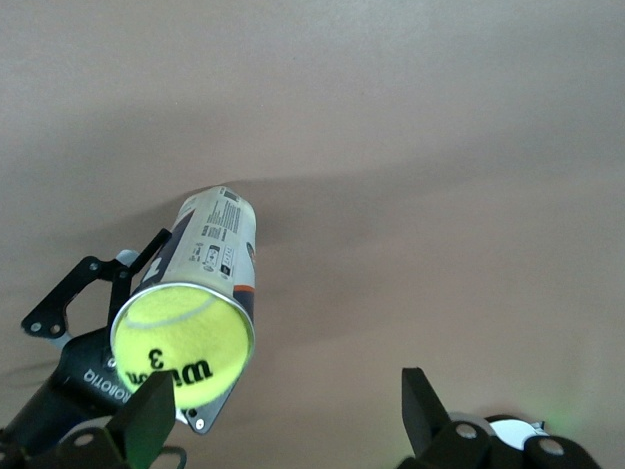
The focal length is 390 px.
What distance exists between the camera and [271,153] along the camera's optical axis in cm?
37.8

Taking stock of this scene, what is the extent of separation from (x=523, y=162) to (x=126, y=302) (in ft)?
1.337

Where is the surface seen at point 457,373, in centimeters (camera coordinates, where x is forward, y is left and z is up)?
(53.5, -20.2, -19.4)

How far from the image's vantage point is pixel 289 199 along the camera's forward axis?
400 mm

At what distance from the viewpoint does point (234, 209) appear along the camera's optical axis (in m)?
0.328

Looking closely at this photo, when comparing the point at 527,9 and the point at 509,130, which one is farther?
the point at 509,130

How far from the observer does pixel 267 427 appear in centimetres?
53.0

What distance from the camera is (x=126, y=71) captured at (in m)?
0.334

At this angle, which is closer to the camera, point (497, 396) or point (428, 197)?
point (428, 197)

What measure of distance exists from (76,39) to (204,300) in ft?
0.879

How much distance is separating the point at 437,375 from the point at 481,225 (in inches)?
8.83

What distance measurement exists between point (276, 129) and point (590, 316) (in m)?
0.492

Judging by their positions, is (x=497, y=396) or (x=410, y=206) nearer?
(x=410, y=206)

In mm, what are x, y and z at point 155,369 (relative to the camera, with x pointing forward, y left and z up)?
(199, 81, -70)

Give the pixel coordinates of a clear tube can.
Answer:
(213, 239)

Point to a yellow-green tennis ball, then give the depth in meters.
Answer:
(181, 343), 0.201 meters

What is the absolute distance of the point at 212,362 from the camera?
0.678ft

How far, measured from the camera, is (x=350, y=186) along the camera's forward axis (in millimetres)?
402

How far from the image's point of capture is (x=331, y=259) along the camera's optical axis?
0.435 meters
